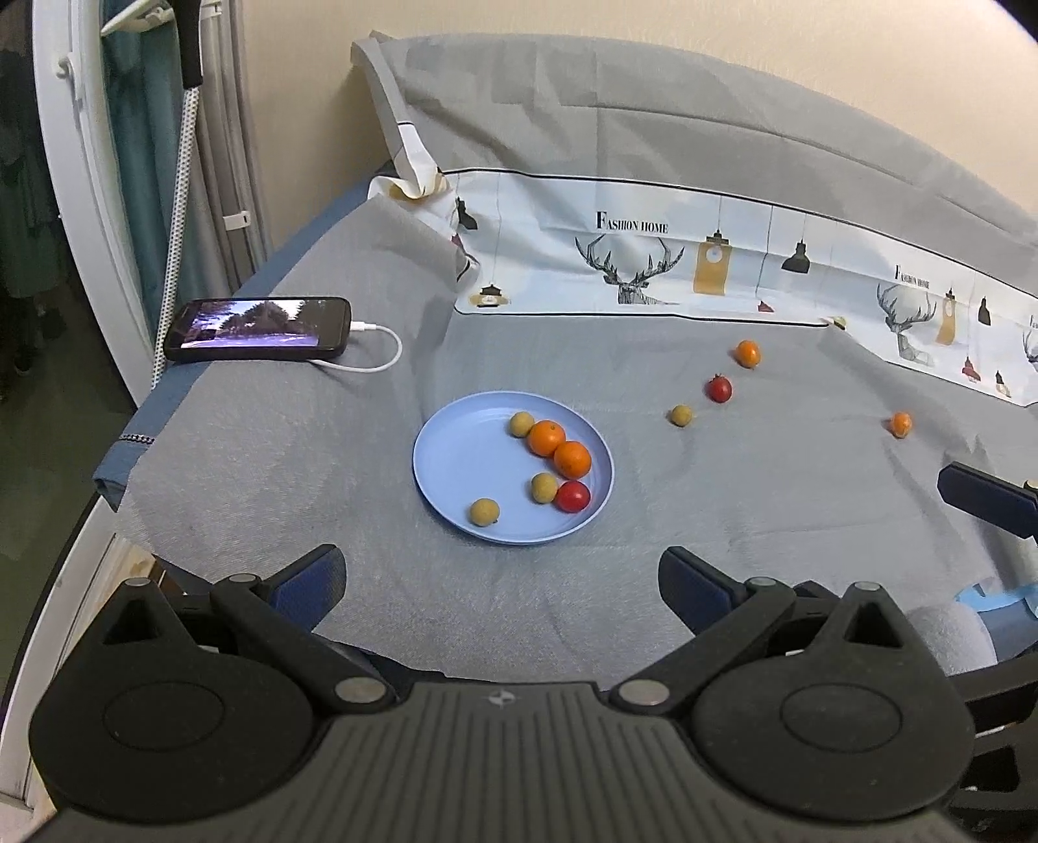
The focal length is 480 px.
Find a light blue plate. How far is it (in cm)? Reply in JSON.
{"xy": [466, 454], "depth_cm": 49.0}
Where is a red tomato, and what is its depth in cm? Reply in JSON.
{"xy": [571, 498], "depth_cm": 44.3}
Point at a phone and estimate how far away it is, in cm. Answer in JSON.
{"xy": [211, 329], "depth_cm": 33.9}
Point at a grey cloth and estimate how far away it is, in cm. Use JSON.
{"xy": [791, 481], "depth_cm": 49.7}
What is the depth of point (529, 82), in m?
0.605
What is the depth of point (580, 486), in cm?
44.8
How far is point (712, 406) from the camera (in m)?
0.582
